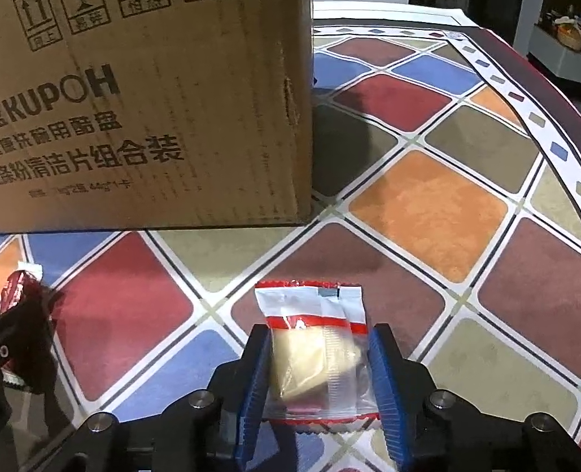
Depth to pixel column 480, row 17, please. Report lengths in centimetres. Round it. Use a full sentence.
In this image, the depth of pixel column 480, row 17 is roughly 233 cm.
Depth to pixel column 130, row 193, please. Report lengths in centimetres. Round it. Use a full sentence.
In this image, the depth of pixel column 130, row 193 is roughly 15 cm.
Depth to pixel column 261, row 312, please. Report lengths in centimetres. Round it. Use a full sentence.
In this image, the depth of pixel column 261, row 312 is roughly 14 cm.
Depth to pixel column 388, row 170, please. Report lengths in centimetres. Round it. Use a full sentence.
In this image, the depth of pixel column 388, row 170 is roughly 18 cm.
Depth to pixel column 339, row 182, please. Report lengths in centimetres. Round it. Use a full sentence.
In this image, the depth of pixel column 339, row 182 is roughly 18 cm.
